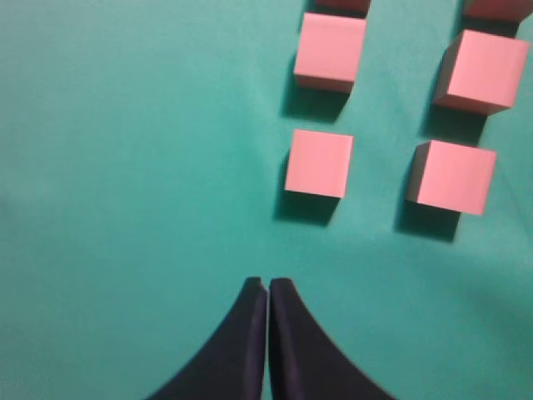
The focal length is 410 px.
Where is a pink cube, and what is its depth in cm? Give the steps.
Pixel: (319, 158)
Endpoints: (315, 193), (323, 132)
Size in the image = sqrt((323 - 315)^2 + (193 - 132)^2) = 62 px
True size ≈ 3.1 cm
Depth = focal length * true size / size in the image = 410 * 3.1 / 62 = 20.5 cm
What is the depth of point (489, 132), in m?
0.22
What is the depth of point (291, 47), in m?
0.23
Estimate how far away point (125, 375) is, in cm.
24.6
